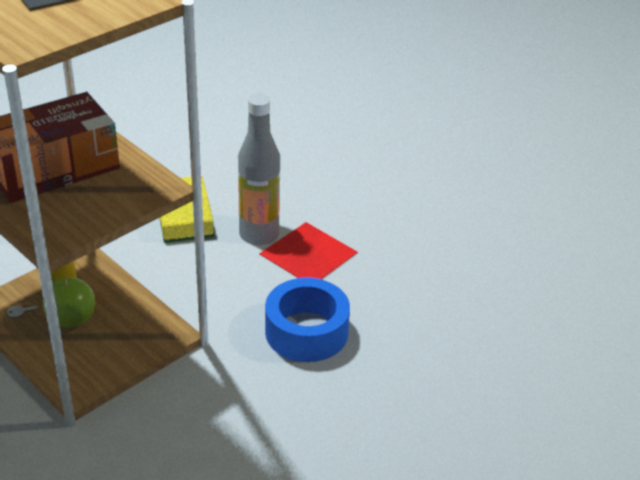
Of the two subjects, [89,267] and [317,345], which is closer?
[317,345]

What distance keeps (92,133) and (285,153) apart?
566 mm

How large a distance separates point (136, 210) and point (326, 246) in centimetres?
41.7

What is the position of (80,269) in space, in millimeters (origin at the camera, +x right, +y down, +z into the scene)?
(-334, 41, 1478)

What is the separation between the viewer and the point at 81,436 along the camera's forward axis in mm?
1267

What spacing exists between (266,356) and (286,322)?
0.184ft

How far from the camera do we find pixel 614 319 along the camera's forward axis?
1457 mm

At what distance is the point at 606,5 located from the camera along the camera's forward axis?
7.184 feet

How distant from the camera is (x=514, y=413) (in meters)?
1.319

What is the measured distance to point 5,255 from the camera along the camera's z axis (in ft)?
4.976

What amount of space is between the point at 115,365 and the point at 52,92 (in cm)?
69.7

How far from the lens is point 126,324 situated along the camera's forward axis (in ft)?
4.584

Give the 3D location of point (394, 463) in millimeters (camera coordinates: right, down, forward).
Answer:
(88, 264, 1252)

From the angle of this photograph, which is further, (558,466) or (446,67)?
(446,67)

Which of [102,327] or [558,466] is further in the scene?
[102,327]

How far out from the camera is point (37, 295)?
143.4 centimetres

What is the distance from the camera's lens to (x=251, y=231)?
1540mm
